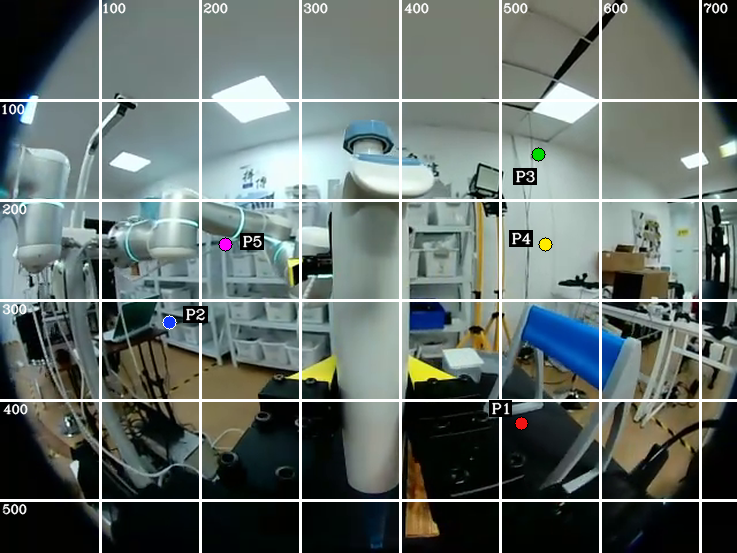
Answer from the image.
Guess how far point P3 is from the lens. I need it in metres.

2.27 metres

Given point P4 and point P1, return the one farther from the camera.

point P4

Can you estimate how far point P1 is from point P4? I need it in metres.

2.63 metres

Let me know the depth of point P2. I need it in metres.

2.37 metres

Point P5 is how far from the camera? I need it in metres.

2.18 metres

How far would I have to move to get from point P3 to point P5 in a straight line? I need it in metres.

3.79 metres

